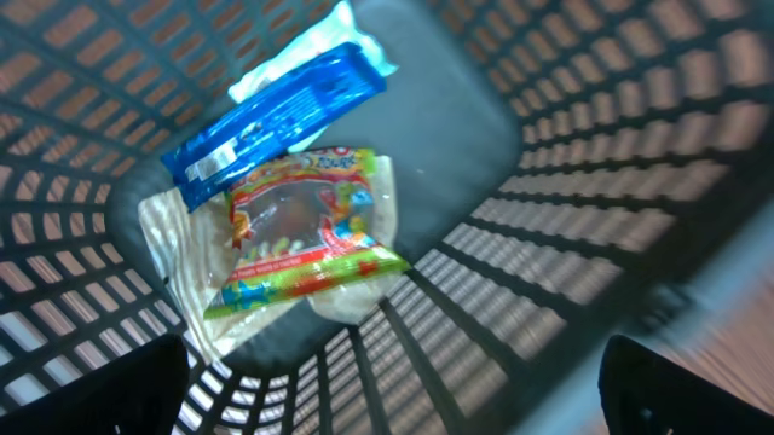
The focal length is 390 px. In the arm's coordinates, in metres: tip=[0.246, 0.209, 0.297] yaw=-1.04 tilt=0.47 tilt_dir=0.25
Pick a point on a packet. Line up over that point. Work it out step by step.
Packet: at (302, 201)
Where the gripper would land: (347, 258)
Error right in the image ~ -0.037 m
Error up in the image ~ 0.047 m
Image right, in the arm's axes = (cos(yaw), sin(yaw)) = (cos(-1.04), sin(-1.04)) = (0.506, -0.862)
Image up, in the arm's axes = (-sin(yaw), cos(yaw)) = (0.862, 0.506)
Move = error right * image right + error up * image up = -0.037 * (0.506, -0.862) + 0.047 * (0.862, 0.506) = (0.022, 0.056) m
Target = tip + move = (0.246, 0.209) + (0.022, 0.056) = (0.268, 0.265) m
Distance to move = sqrt(0.022**2 + 0.056**2) = 0.060 m
Lined up already (within 0.02 m)? 0.060 >= 0.02, so no
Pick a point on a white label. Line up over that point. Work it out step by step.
White label: at (221, 157)
Where the gripper would land: (347, 258)
Error right in the image ~ -0.106 m
Error up in the image ~ 0.083 m
Image right, in the arm's axes = (cos(yaw), sin(yaw)) = (cos(-1.04), sin(-1.04)) = (0.506, -0.862)
Image up, in the arm's axes = (-sin(yaw), cos(yaw)) = (0.862, 0.506)
Move = error right * image right + error up * image up = -0.106 * (0.506, -0.862) + 0.083 * (0.862, 0.506) = (0.018, 0.133) m
Target = tip + move = (0.246, 0.209) + (0.018, 0.133) = (0.264, 0.342) m
Distance to move = sqrt(0.018**2 + 0.133**2) = 0.134 m
Lined up already (within 0.02 m)? 0.134 >= 0.02, so no
